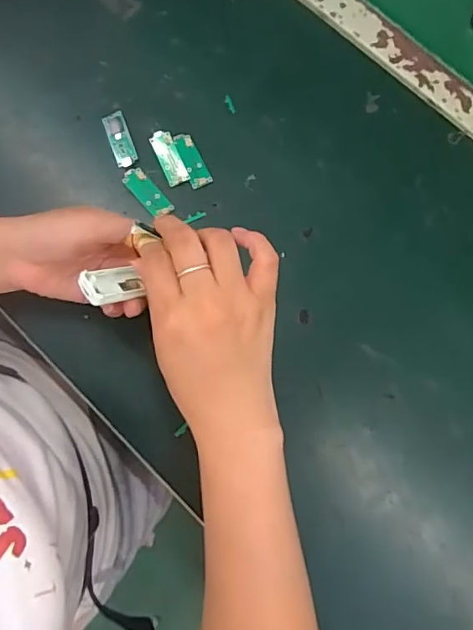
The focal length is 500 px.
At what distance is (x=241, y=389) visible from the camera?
29.1 centimetres

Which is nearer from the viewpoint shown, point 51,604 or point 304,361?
point 51,604

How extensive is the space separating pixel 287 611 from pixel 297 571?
0.068ft

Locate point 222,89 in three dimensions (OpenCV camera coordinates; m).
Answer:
(-0.013, -0.209, 0.436)

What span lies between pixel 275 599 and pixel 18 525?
5.95 inches

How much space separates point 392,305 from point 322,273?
2.48 inches

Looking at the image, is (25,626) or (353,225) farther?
(353,225)

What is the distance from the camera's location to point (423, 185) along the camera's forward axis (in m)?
0.45

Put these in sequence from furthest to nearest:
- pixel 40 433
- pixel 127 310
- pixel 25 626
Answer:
1. pixel 40 433
2. pixel 127 310
3. pixel 25 626

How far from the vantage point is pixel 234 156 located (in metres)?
0.43

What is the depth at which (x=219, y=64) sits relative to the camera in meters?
0.43

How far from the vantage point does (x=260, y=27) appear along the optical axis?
0.45m

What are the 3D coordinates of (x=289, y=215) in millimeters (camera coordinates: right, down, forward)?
(46, -89, 430)

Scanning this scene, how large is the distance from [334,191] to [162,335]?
241 millimetres

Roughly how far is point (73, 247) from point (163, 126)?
15.9 centimetres

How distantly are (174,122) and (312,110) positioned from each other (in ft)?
0.42

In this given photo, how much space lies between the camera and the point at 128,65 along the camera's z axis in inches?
16.84

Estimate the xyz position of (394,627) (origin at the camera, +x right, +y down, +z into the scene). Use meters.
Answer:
(0.112, 0.219, 0.406)

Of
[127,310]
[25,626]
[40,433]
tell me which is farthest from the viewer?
[40,433]

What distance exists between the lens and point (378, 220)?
0.44 meters

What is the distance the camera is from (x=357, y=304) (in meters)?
0.43

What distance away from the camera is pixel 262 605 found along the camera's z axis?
0.31 m

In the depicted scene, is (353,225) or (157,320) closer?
(157,320)
